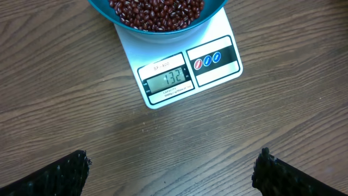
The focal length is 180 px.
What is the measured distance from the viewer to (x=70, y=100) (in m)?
0.260

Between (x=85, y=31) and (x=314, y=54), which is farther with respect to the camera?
(x=314, y=54)

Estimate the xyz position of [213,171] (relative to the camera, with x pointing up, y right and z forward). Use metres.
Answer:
(-0.114, 0.062, 0.277)

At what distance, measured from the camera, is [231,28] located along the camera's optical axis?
0.273m

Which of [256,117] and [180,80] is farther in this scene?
[256,117]

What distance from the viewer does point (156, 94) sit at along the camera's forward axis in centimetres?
25.1

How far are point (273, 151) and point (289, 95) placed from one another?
0.307 ft

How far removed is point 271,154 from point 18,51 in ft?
1.364

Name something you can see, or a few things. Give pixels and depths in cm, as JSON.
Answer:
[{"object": "bowl", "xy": [157, 19], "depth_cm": 20.8}, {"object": "scale", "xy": [185, 65], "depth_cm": 25.0}]

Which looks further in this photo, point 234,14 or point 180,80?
point 234,14

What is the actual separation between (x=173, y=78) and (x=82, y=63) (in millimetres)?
137

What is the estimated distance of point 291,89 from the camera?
282 mm

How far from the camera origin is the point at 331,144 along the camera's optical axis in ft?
0.945

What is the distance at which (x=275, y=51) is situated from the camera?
10.98 inches

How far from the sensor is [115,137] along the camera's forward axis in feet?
0.872

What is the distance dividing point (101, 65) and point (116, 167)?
0.508 ft

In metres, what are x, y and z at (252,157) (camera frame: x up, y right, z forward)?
(-0.094, 0.123, 0.280)

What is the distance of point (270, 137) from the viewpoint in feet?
0.923
